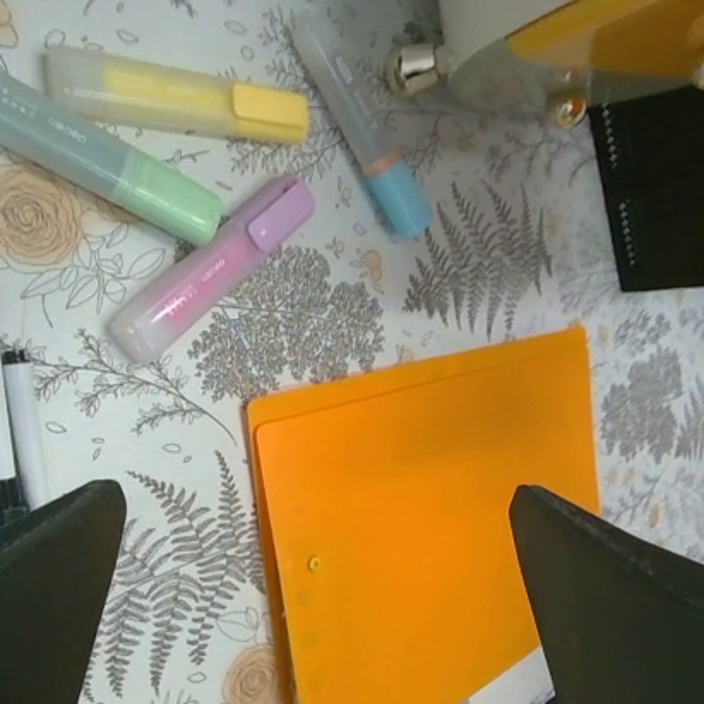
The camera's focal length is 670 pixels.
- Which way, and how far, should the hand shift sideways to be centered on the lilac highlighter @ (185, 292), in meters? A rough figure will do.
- Left by 0.06 m.
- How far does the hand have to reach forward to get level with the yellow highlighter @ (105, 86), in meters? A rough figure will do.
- 0.18 m.
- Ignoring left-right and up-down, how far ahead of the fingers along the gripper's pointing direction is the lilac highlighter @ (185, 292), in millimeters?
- 138 mm.
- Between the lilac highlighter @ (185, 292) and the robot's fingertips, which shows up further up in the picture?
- The lilac highlighter @ (185, 292).
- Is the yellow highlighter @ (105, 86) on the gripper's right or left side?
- Left.
